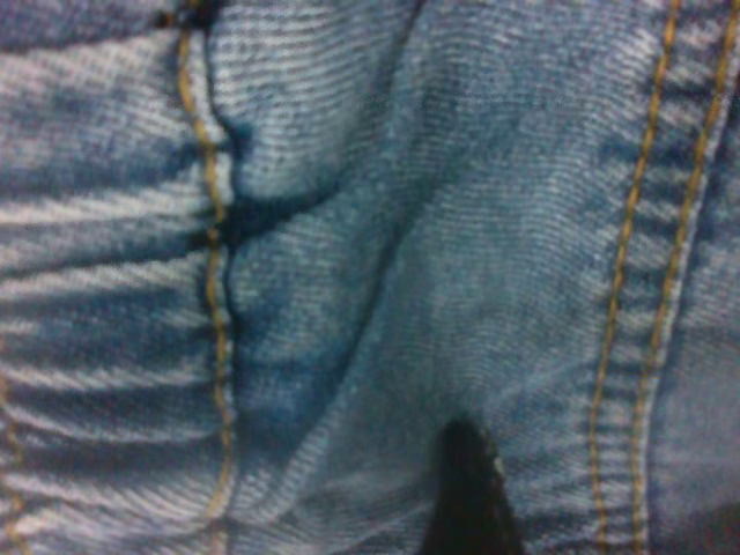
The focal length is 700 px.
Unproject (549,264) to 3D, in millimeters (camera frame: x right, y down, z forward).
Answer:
(29, -3, 110)

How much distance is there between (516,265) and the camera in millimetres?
111

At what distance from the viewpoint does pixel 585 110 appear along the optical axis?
4.01 inches

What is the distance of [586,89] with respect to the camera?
101mm

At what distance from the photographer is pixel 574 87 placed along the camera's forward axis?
0.330 ft

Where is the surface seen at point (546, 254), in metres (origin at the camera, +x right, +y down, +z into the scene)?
(0.028, -0.004, 0.110)

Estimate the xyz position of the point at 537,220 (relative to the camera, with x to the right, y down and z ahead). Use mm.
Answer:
(27, -10, 108)

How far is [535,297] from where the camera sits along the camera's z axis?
0.113 meters

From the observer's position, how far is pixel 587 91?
101 millimetres

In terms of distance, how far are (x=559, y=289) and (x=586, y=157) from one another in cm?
2.1

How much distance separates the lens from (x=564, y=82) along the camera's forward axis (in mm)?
100

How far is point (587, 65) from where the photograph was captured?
99 mm

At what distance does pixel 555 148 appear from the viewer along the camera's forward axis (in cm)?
10.4
